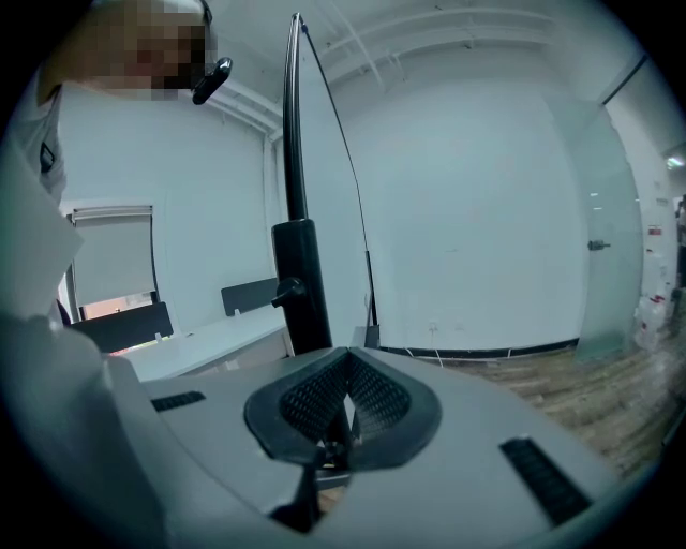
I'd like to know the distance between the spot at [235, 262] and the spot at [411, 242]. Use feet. About 5.4 feet
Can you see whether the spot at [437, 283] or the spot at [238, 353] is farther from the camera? The spot at [437, 283]
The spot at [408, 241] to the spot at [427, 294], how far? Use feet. About 1.7 feet
